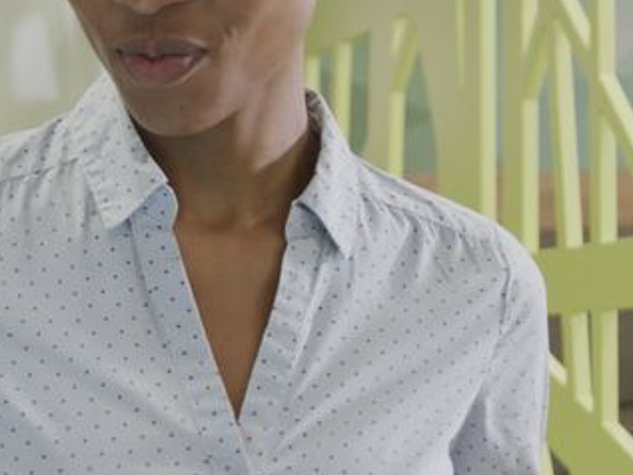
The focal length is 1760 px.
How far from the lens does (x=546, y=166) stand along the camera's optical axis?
676 centimetres

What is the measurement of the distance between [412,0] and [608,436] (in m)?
0.76

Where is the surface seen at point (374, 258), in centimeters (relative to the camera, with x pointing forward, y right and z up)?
(127, 4, -1)

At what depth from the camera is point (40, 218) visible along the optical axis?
4.01 feet

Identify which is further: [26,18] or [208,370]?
[26,18]

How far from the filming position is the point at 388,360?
4.01 ft

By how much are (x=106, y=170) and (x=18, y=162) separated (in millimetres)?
68

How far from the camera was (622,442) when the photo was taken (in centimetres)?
201

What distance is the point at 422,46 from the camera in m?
2.48

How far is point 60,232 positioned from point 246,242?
0.14 m

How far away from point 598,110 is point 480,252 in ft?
2.45

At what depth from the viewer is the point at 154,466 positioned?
1142 mm

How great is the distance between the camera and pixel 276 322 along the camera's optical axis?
1195 millimetres

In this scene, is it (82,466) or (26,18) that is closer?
(82,466)

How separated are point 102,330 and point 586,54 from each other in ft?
3.23

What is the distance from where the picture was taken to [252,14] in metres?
1.21

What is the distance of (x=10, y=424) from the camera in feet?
3.75

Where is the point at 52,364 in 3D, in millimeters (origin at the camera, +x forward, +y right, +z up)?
(1162, -173, -83)

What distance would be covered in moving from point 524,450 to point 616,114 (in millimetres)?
724

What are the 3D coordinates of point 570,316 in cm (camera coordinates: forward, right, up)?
(213, 30, -9)
